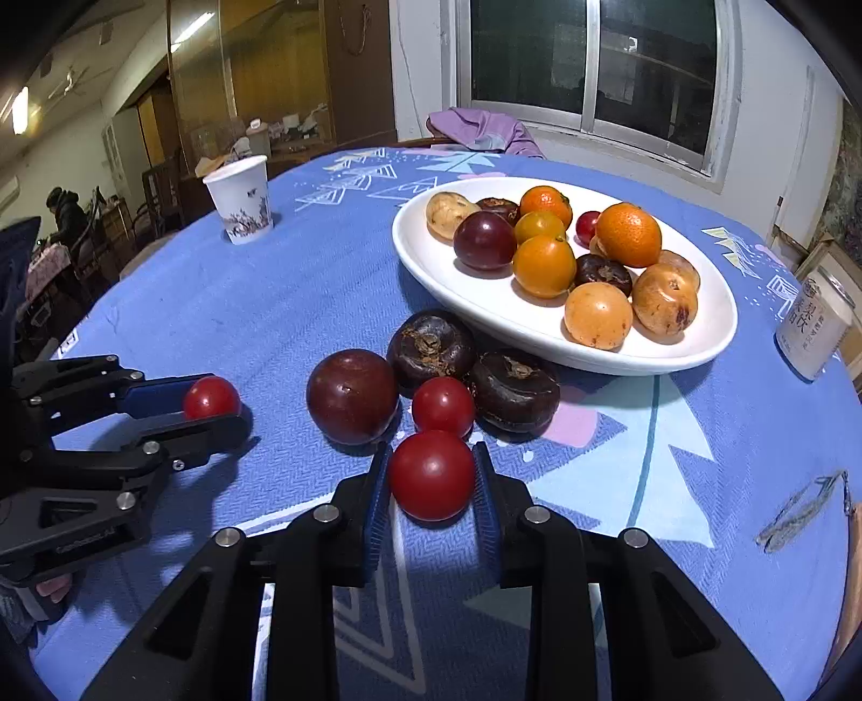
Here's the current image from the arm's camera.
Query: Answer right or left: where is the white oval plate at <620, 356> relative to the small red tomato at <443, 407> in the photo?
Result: right
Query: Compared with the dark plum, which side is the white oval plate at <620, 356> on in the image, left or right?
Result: right
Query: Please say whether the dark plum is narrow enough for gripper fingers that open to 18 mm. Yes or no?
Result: no
